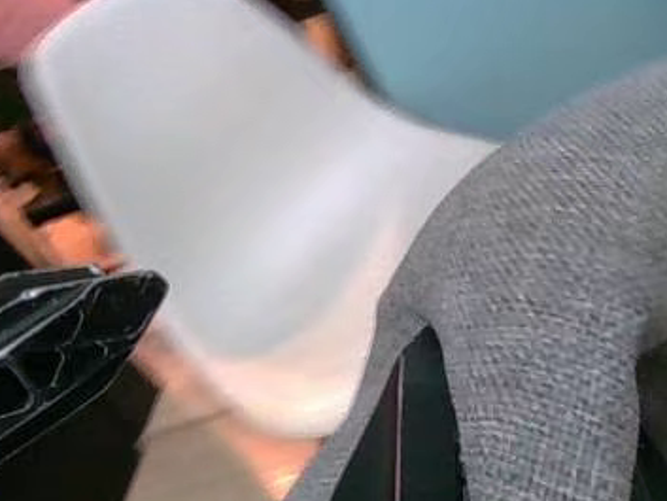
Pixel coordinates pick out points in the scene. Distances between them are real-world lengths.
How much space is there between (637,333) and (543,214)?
0.017 m

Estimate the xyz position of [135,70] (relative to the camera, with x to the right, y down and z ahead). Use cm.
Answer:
(-21.7, -19.9, 87.9)

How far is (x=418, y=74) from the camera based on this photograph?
954 mm

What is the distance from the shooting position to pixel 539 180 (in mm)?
85

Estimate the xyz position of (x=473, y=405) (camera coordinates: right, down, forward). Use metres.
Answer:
(0.013, 0.015, 0.072)

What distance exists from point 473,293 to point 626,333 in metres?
0.016

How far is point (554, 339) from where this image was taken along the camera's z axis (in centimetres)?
7.1

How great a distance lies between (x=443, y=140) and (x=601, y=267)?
2.950 ft

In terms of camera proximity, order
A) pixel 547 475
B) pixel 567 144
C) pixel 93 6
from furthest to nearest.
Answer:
pixel 93 6
pixel 567 144
pixel 547 475

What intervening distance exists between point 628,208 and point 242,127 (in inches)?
34.08

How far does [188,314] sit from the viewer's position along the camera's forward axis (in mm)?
864

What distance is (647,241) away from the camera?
7.6 cm

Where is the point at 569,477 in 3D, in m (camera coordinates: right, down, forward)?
(0.021, 0.020, 0.065)

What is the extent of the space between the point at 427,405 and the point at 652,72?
5.5cm

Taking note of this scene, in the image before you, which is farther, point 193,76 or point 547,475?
point 193,76

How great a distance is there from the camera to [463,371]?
75 mm

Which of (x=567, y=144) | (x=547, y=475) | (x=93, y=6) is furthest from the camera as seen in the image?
(x=93, y=6)

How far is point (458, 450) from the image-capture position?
0.072 m

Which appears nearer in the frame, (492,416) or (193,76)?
(492,416)

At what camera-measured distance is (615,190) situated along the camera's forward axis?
8.0cm

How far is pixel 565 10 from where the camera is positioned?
34.77 inches

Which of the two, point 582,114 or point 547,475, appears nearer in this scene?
point 547,475
